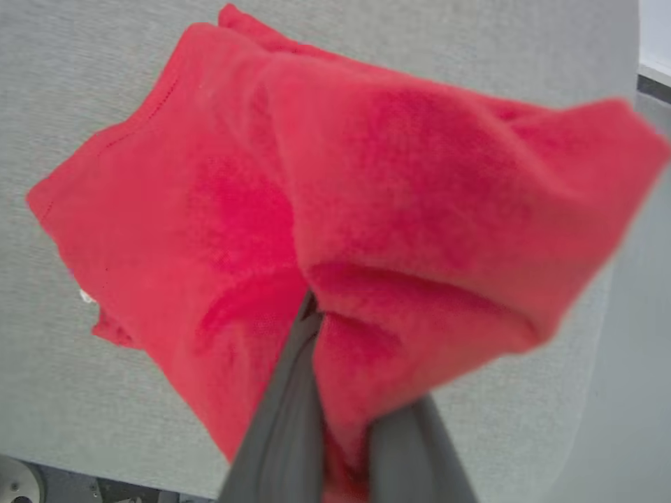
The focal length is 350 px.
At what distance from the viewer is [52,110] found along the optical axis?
18.1 cm

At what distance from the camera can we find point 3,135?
0.582 feet

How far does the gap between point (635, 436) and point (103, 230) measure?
94.8cm

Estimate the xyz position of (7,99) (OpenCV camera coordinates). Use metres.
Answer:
(-0.178, -0.082, 0.178)

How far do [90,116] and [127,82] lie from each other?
0.089 ft

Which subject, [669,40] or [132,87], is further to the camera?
[669,40]

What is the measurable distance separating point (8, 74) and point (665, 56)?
93.7cm

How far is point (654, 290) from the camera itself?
65.8 centimetres

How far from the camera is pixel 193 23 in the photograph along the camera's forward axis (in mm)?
191

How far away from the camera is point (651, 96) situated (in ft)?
2.15

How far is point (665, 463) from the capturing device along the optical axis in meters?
0.67

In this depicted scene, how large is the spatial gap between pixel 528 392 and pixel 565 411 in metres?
0.04

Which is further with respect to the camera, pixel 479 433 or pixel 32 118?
pixel 479 433

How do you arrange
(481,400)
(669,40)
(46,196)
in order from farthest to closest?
1. (669,40)
2. (481,400)
3. (46,196)

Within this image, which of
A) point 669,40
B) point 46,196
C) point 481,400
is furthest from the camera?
point 669,40

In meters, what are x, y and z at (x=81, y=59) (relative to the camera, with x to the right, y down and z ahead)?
(-0.140, -0.106, 0.183)

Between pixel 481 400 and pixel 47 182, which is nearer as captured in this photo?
pixel 47 182

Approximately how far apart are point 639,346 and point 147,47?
2.961ft

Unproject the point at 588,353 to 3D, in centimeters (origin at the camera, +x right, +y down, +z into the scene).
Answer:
(19.8, 8.0, 26.2)

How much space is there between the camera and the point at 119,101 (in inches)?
7.30

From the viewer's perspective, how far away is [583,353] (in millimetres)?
262

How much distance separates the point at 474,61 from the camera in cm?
21.8

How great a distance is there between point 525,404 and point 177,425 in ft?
0.80
